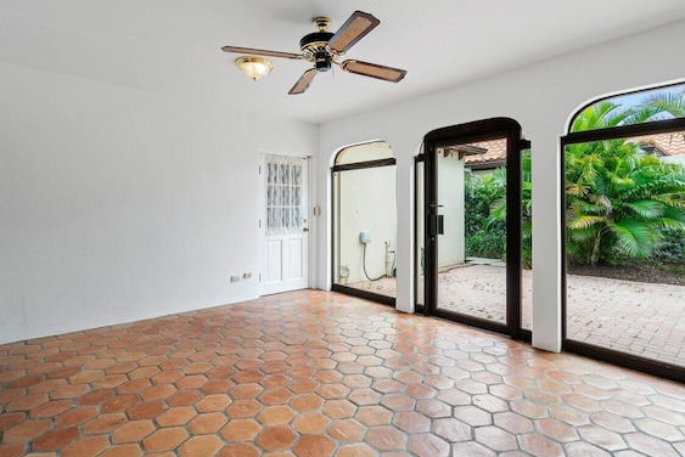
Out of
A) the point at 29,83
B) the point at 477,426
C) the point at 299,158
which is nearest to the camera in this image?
the point at 477,426

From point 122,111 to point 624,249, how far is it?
5644 millimetres

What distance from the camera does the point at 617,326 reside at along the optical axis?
3.65 metres

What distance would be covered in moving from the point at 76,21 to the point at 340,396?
3248 millimetres

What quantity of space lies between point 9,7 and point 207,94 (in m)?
2.03

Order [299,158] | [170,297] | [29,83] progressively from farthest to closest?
1. [299,158]
2. [170,297]
3. [29,83]

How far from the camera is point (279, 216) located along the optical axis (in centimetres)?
567

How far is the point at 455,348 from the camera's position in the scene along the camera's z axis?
348cm

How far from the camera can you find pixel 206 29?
110 inches

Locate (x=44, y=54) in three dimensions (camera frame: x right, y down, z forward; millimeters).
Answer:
(-2615, -1534, 3230)

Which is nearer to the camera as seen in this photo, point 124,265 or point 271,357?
point 271,357

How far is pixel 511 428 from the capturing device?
2235 millimetres

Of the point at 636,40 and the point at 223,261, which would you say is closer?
the point at 636,40

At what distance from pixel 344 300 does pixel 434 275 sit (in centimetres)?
138

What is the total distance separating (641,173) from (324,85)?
3413 millimetres

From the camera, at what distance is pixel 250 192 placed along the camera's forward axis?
5.19m

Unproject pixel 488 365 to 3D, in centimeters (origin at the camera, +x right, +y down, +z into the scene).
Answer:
(119, 111, 310)

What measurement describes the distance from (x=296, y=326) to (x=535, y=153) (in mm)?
2952

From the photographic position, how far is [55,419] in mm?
2322

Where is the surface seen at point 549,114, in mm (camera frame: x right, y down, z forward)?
(1852, -1022, 3341)

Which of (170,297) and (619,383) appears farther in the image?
(170,297)

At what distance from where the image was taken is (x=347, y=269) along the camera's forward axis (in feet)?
19.8

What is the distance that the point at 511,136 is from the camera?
3.65m
